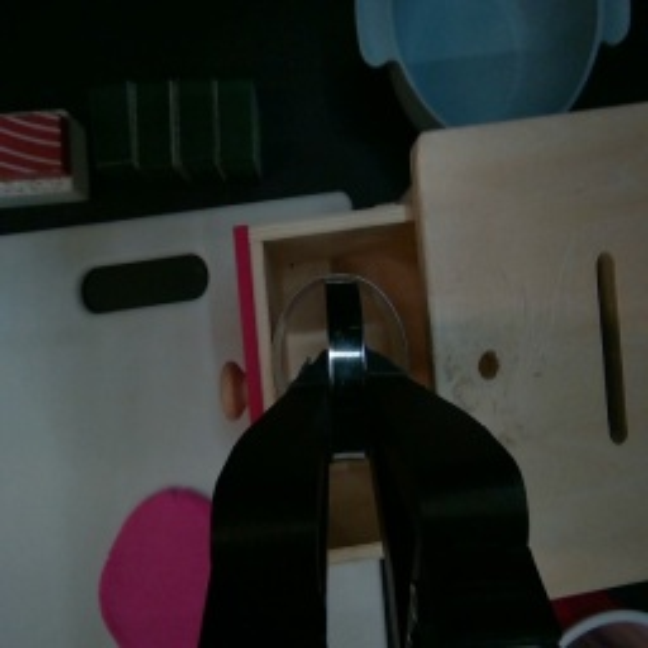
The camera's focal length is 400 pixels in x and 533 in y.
- how far away is the spot at column 482, row 140 from the dark sushi roll at column 178, row 120
- About 17.4 cm
- Measure the straight-line distance from the spot at column 188, row 499 to the spot at column 193, row 160.
- About 16.6 cm
- If I'm looking through this camera, how far away is the dark sushi roll at column 178, row 120?
- About 23.7 cm
- How much farther than the spot at column 423, row 221 is the spot at column 193, row 160 from the camera?
- About 7.7 cm
- Distance between the spot at column 434, row 67 and the spot at column 143, row 130 please
- About 19.8 cm
